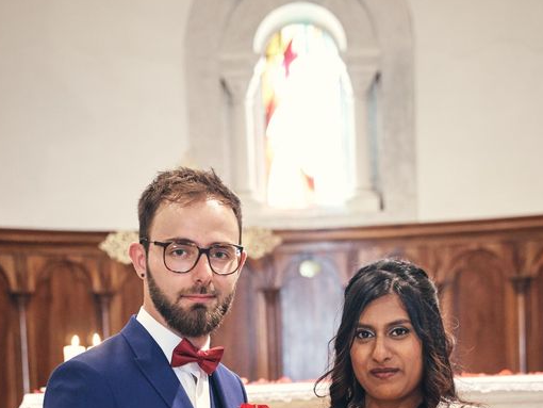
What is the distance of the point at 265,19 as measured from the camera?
20.5ft

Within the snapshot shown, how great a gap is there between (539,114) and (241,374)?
356cm

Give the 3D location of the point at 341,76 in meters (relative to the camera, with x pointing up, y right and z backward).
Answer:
(1.26, 0.69, -6.56)

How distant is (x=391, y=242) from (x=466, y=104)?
1415 millimetres

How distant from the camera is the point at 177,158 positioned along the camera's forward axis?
236 inches

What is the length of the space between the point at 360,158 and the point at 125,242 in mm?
2338

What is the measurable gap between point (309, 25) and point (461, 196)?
2.27 metres

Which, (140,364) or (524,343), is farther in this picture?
(524,343)

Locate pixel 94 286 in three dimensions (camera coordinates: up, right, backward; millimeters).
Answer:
(-717, -1550, -5861)

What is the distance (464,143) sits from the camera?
19.5ft

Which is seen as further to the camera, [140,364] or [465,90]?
[465,90]

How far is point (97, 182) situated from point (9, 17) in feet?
5.11

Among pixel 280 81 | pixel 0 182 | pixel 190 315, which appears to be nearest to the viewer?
pixel 190 315

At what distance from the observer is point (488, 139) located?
5.92 m

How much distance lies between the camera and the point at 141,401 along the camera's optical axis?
1669 millimetres

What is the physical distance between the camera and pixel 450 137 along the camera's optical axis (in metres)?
5.98

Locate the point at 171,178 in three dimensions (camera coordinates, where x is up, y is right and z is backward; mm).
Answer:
(68, -263, -1770)

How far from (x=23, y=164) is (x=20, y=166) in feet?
0.11

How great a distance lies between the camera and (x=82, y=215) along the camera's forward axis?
19.0 ft

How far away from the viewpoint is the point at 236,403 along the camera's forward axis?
1.97m

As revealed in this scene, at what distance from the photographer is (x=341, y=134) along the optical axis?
6.57 m

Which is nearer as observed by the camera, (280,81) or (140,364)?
(140,364)

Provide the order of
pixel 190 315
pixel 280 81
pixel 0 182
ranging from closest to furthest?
pixel 190 315 < pixel 0 182 < pixel 280 81
